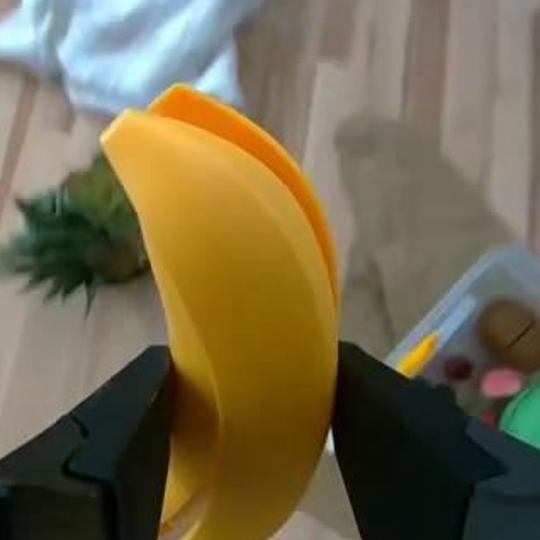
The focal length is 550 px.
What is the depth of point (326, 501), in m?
0.454
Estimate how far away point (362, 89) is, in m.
0.558
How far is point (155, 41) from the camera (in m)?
0.526
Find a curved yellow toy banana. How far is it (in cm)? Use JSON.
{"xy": [230, 213], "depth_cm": 8.6}
